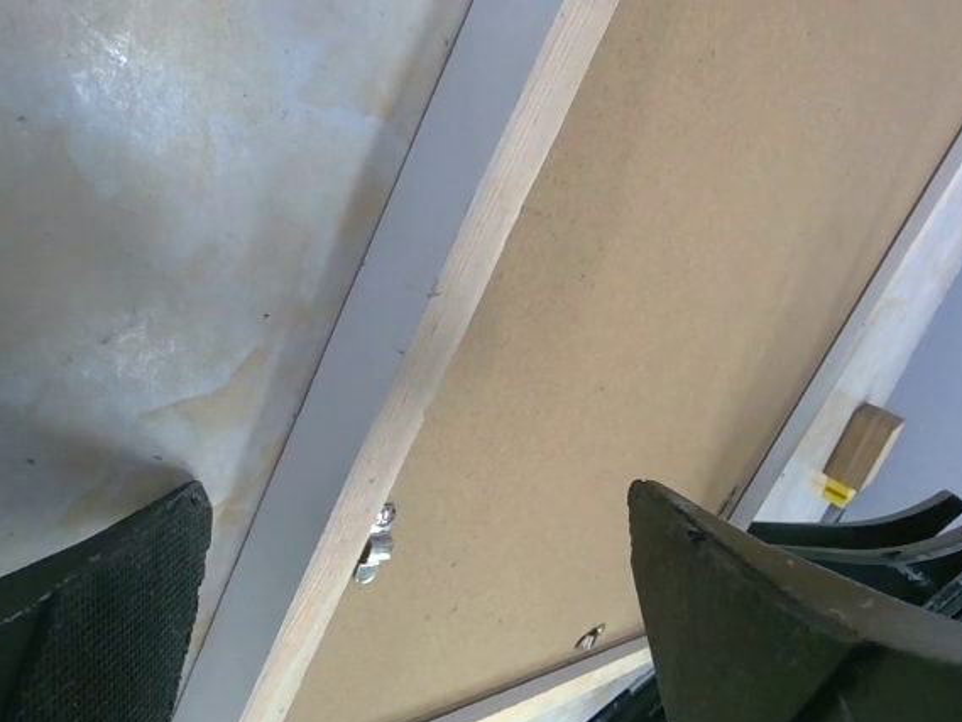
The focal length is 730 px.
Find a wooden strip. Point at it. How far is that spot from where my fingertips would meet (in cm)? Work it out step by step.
Where the fingertips would meet: pixel (418, 501), depth ≈ 14.9 cm
Wooden strip: pixel (528, 41), depth ≈ 13.1 cm
Forward = object depth - fingertip depth = 13.1 - 14.9 = -1.8 cm
Right of the fingertips ≈ 2.0 cm
Down from the fingertips ≈ -8.5 cm
Total distance = sqrt(forward^2 + right^2 + down^2) = sqrt((-1.8)^2 + 2.0^2 + (-8.5)^2) = 8.9 cm
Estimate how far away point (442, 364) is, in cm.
15.2
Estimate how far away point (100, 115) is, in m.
0.104
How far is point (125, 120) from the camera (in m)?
0.107
